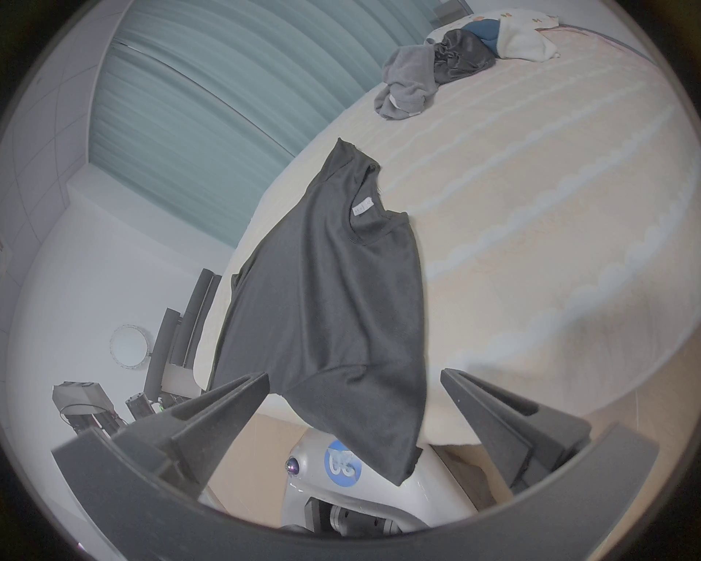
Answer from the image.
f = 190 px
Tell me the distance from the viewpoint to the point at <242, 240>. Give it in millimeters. 1032mm
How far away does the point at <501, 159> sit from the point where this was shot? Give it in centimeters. 13.9cm
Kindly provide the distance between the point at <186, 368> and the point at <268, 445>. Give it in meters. 1.567m
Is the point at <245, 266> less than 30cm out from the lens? no
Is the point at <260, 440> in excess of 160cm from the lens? no
